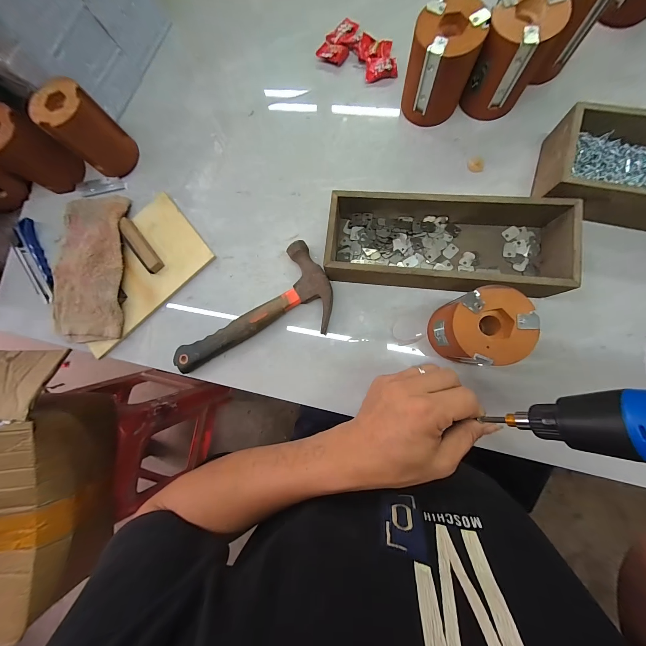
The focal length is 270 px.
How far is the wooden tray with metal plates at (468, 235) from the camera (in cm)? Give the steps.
Edge pixels: (326, 238), (582, 250)
Physical size ≈ 32.6 cm
Size in pixels = √((582 - 326)² + (250 - 238)²) = 256 px
Depth = focal length × physical size / size in pixels = 270 × 32.6 / 256 = 34.4 cm
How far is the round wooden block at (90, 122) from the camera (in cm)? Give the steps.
Edge pixels: (40, 87), (127, 175)
Physical size ≈ 18.6 cm
Size in pixels = √((127 - 40)² + (175 - 87)²) = 124 px
Depth = focal length × physical size / size in pixels = 270 × 18.6 / 124 = 40.5 cm
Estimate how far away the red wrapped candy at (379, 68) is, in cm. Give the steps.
Edge pixels: (365, 70), (397, 70)
Physical size ≈ 4.8 cm
Size in pixels = 397 - 365 = 32 px
Depth = focal length × physical size / size in pixels = 270 × 4.8 / 32 = 40.5 cm
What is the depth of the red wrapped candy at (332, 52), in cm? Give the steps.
Edge pixels: (317, 49), (347, 58)
Physical size ≈ 4.7 cm
Size in pixels = √((347 - 317)² + (58 - 49)²) = 31 px
Depth = focal length × physical size / size in pixels = 270 × 4.7 / 31 = 40.9 cm
